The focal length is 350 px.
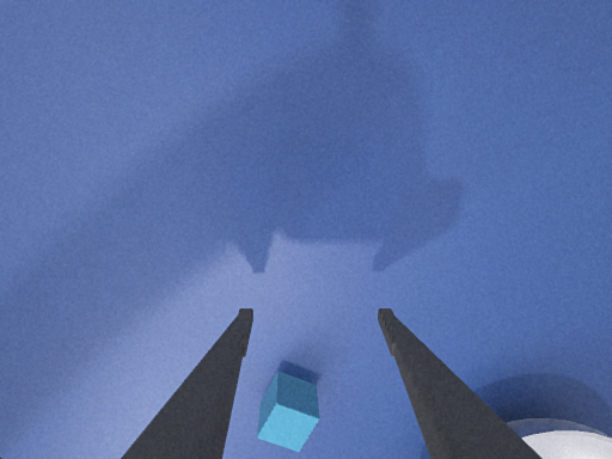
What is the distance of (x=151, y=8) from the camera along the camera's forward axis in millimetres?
164

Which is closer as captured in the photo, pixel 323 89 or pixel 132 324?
pixel 323 89

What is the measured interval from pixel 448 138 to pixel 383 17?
68 millimetres

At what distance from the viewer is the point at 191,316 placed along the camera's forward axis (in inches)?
8.34

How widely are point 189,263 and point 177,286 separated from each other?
0.02 m

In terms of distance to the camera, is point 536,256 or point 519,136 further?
point 536,256

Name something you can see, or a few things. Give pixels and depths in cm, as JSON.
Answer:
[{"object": "block", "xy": [288, 411], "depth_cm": 20.2}]

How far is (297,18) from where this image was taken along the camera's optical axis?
0.550 feet

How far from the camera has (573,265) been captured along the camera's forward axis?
0.21 meters

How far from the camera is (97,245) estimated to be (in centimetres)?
19.6

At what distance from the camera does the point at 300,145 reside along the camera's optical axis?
0.18 m

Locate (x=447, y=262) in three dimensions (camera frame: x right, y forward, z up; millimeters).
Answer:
(84, 209, -20)

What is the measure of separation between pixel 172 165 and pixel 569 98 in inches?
8.30

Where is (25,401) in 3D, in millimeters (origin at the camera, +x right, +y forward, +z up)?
(-179, 225, -109)

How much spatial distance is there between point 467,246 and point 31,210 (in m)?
0.24

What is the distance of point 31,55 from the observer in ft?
0.55

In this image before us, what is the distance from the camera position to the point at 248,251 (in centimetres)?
20.1

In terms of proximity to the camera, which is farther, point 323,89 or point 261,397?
point 261,397
